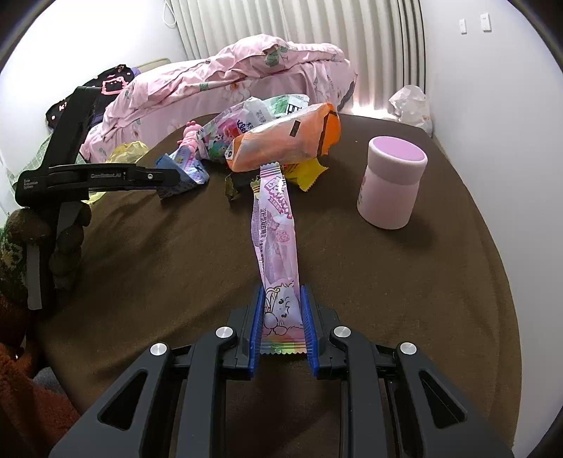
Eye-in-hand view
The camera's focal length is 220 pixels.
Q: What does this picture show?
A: A robot gripper is over a dark brown table holding colourful wrappers and a pink container, with a second gripper reaching in from the left.
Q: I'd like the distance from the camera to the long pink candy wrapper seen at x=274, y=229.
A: The camera is 11.5 centimetres from the long pink candy wrapper seen at x=274, y=229.
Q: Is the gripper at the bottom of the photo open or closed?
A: It looks mostly closed, with a narrow gap between its fingertips.
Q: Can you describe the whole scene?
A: A dark brown table with rounded edges fills most of the view, with a pile of colourful packets and wrappers towards its far end and a pink cylindrical container on the right. One black gripper points in from the bottom at a long pink wrapper, while another comes in from the left. Behind the table are pink patterned fabric, pale vertical folds like a curtain, and white walls.
